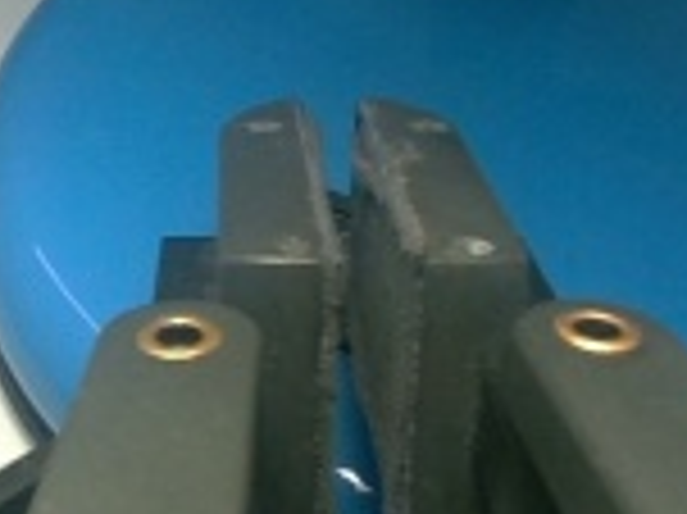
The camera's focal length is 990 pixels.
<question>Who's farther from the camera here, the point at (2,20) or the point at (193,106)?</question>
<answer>the point at (2,20)</answer>
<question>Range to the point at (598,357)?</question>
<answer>7.1 cm</answer>
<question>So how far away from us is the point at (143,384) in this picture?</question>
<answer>6.7 cm</answer>
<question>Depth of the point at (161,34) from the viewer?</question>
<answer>14.8 cm</answer>
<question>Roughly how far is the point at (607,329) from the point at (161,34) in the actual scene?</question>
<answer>9.5 cm</answer>
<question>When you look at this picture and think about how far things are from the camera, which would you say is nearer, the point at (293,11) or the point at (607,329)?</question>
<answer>the point at (607,329)</answer>
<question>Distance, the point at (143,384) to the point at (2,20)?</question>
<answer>14.0 cm</answer>
